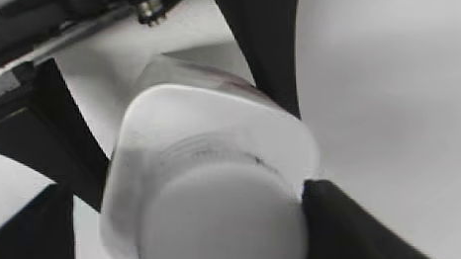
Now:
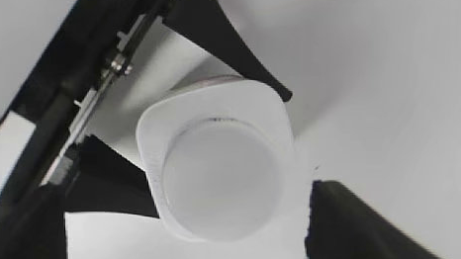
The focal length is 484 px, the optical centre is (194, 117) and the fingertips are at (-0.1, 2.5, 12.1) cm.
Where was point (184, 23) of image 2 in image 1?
[244, 1]
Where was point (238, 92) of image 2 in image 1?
[278, 126]
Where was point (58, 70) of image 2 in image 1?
out of view
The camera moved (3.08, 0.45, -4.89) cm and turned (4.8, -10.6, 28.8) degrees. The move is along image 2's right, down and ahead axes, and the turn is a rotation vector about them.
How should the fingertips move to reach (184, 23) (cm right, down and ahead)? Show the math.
In image 1: (244, 1)
Lens distortion: small
Without the rotation = (244, 1) rotated by (-4.8, 10.6, -28.8) degrees = (278, 7)
Parallax in x = 278 − 184 = 94 px
Pixels from centre = 278 − 194 = 84 px
Depth = (focal length × move right − pixels from centre × move ahead) ÷ parallax = (484 × 3.08 − 84 × (-4.89)) ÷ 94 = (1490.72 − (-410.76)) ÷ 94 = 1901.48 ÷ 94 = 20.2 cm
Right of the camera = (x − centre x) × depth ÷ focal length = (184 − 194) × 20.2 ÷ 484 = -0.4 cm
Down from the camera = (y − centre y) × depth ÷ focal length = (23 − 117) × 20.2 ÷ 484 = -3.9 cm
Offset = (right, down, depth) − fingertips = (-0.4, -3.9, 20.2) − (-0.1, 2.5, 12.1) = (-0.3, -6.4, 8.1) cm
Would closing now pinch that exact spot? no
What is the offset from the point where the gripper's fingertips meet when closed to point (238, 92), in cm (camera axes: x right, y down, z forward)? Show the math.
In image 1: (278, 126)
Lens distortion: small
Without the rotation = (278, 126) rotated by (-4.8, 10.6, -28.8) degrees = (375, 100)
Parallax in x = 375 − 238 = 137 px
Pixels from centre = 375 − 194 = 181 px
Depth = (focal length × move right − pixels from centre × move ahead) ÷ parallax = (484 × 3.08 − 181 × (-4.89)) ÷ 137 = (1490.72 − (-885.09)) ÷ 137 = 2375.81 ÷ 137 = 17.3 cm
Right of the camera = (x − centre x) × depth ÷ focal length = (238 − 194) × 17.3 ÷ 484 = 1.6 cm
Down from the camera = (y − centre y) × depth ÷ focal length = (92 − 117) × 17.3 ÷ 484 = -0.9 cm
Offset = (right, down, depth) − fingertips = (1.6, -0.9, 17.3) − (-0.1, 2.5, 12.1) = (1.7, -3.4, 5.2) cm
Would closing now pinch that exact spot? no
